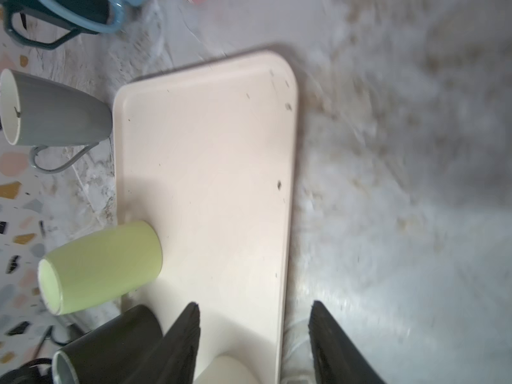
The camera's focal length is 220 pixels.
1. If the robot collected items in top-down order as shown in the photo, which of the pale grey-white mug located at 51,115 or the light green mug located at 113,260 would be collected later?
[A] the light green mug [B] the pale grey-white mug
A
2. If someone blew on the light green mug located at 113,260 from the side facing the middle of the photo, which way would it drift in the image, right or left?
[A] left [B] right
A
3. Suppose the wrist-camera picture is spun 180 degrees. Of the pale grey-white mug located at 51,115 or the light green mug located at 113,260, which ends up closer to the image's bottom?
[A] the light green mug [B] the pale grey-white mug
B
